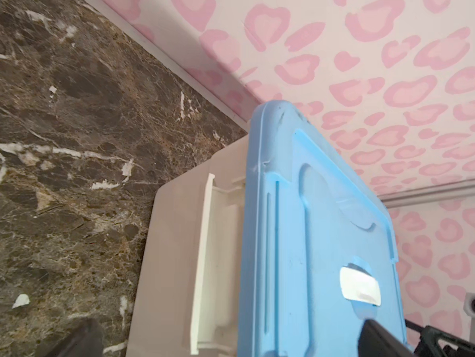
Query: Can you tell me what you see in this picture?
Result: A container with a light blue lid and a pale body sits on a dark marbled surface, next to a pink-and-white surface covered in hearts.
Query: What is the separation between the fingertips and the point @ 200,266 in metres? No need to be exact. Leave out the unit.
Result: 0.06
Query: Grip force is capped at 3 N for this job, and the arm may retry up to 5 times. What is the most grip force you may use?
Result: 3 N
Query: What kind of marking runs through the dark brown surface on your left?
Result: It has pale, marble-like veins and flecks.
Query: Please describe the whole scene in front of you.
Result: A pale plastic container with a rounded light blue lid is seen at a tilted angle, with a white label-like patch on the blue part. It rests against a dark brown marbled surface with white veins, and behind it is a white surface printed with pink hearts. Dark, blurry shapes show at the bottom edge of the view.
